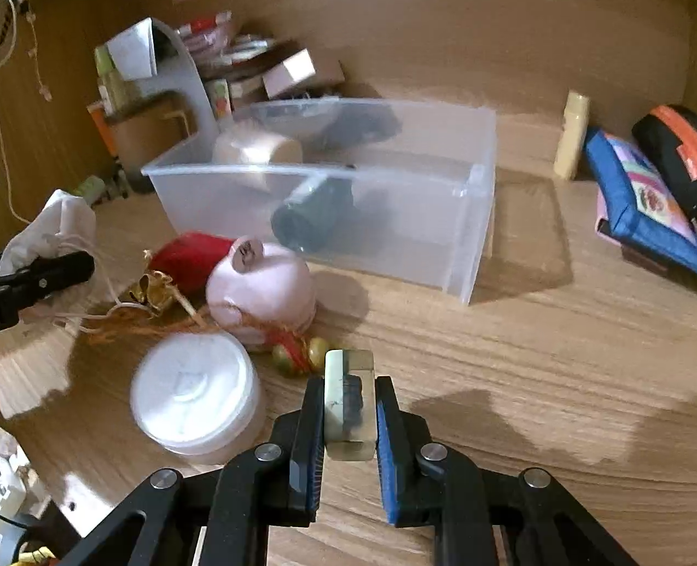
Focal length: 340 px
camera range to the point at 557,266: 0.22 m
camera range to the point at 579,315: 0.18 m
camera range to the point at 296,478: 0.07 m
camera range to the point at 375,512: 0.12 m
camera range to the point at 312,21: 0.33 m
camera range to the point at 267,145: 0.27 m
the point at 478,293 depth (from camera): 0.20 m
